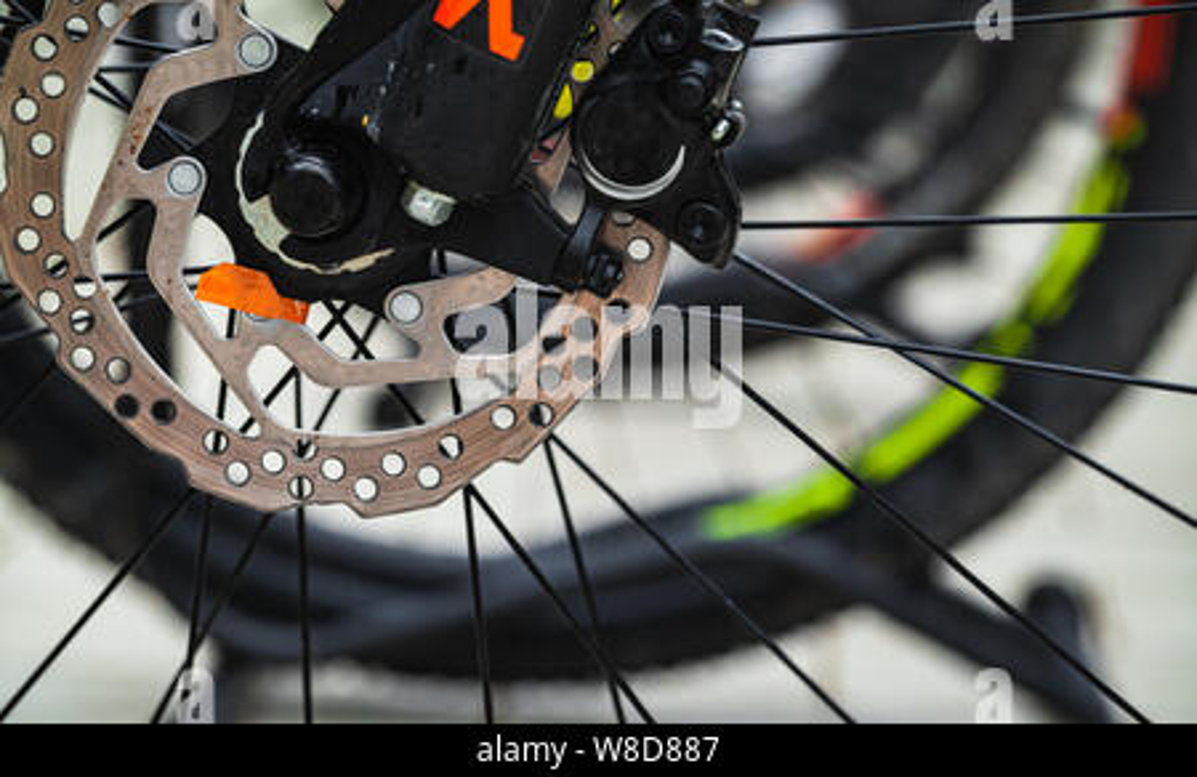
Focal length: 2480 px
Work out how long the orange sticker at <248, 294> is.
3 centimeters
So how far away from us is the orange sticker at <248, 294> in this picture?
73 centimeters
